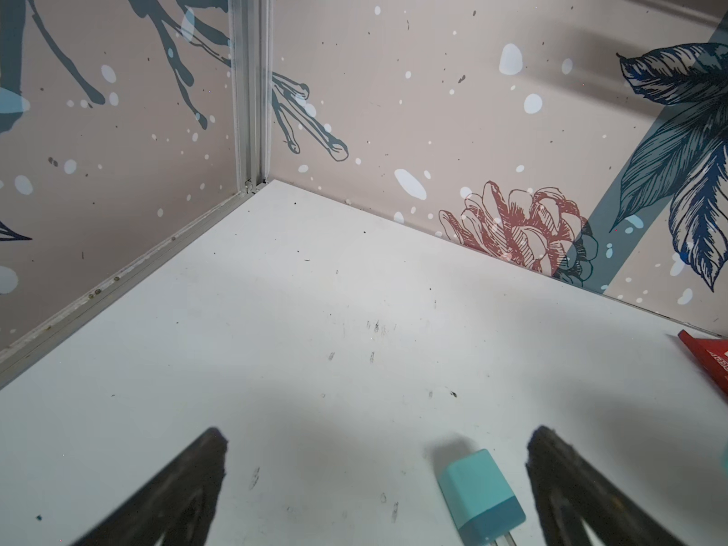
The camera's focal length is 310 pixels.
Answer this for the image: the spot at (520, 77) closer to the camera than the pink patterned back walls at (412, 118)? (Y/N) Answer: Y
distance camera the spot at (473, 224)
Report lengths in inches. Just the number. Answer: 20.2
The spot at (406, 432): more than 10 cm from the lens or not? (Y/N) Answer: Y
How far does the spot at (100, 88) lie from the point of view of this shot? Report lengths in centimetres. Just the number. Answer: 29.3
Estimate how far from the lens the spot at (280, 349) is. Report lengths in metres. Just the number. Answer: 0.290
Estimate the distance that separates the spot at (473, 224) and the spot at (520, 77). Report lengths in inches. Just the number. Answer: 8.1
